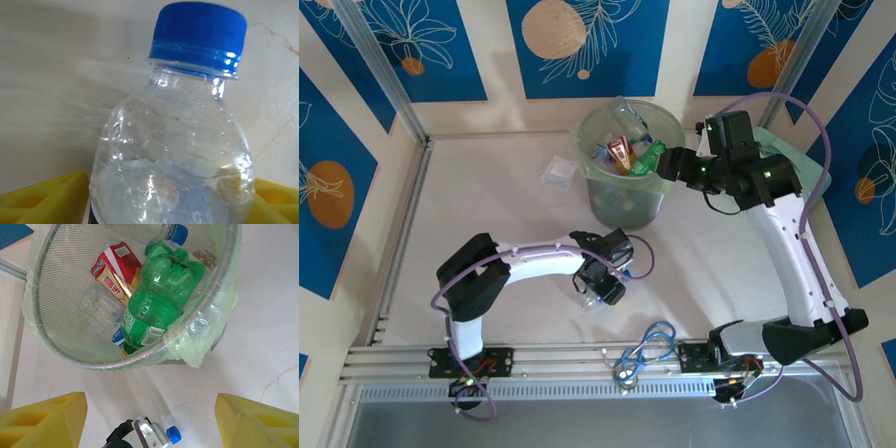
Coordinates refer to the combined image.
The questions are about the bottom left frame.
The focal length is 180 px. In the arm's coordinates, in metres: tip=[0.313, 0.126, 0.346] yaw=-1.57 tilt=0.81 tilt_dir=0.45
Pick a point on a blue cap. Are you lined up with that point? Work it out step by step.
Blue cap: at (172, 433)
Going straight down, the gripper lands at: (216, 386)
Gap right in the image ≈ -0.086 m
Gap up in the image ≈ -0.093 m
Image right, in the arm's axes = (cos(yaw), sin(yaw)) = (cos(-1.57), sin(-1.57)) = (0.001, -1.000)
Image up, in the arm's axes = (-sin(yaw), cos(yaw)) = (1.000, 0.001)
Move = gap right · image right + gap up · image up = -0.086 · (0.001, -1.000) + (-0.093) · (1.000, 0.001) = (-0.093, 0.086) m
New position = tip + move = (0.313, 0.126) + (-0.093, 0.086) = (0.220, 0.212) m
Distance to move = √((-0.093)² + 0.086²) = 0.127 m
Lined up (within 0.02 m)? 0.127 ≥ 0.02, so no
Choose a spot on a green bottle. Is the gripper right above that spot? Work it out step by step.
Green bottle: at (159, 299)
Going straight down, the gripper lands at: (216, 386)
Gap right in the image ≈ -0.019 m
Gap up in the image ≈ 0.087 m
Image right, in the arm's axes = (cos(yaw), sin(yaw)) = (cos(-1.57), sin(-1.57)) = (0.001, -1.000)
Image up, in the arm's axes = (-sin(yaw), cos(yaw)) = (1.000, 0.001)
Move = gap right · image right + gap up · image up = -0.019 · (0.001, -1.000) + 0.087 · (1.000, 0.001) = (0.087, 0.019) m
New position = tip + move = (0.313, 0.126) + (0.087, 0.019) = (0.400, 0.145) m
Distance to move = √(0.087² + 0.019²) = 0.089 m
Lined up (within 0.02 m)? 0.089 ≥ 0.02, so no
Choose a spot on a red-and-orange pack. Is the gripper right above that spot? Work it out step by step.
Red-and-orange pack: at (117, 270)
Going straight down, the gripper lands at: (216, 386)
Gap right in the image ≈ -0.085 m
Gap up in the image ≈ 0.149 m
Image right, in the arm's axes = (cos(yaw), sin(yaw)) = (cos(-1.57), sin(-1.57)) = (0.001, -1.000)
Image up, in the arm's axes = (-sin(yaw), cos(yaw)) = (1.000, 0.001)
Move = gap right · image right + gap up · image up = -0.085 · (0.001, -1.000) + 0.149 · (1.000, 0.001) = (0.149, 0.085) m
New position = tip + move = (0.313, 0.126) + (0.149, 0.085) = (0.462, 0.211) m
Distance to move = √(0.149² + 0.085²) = 0.172 m
Lined up (within 0.02 m)? 0.172 ≥ 0.02, so no
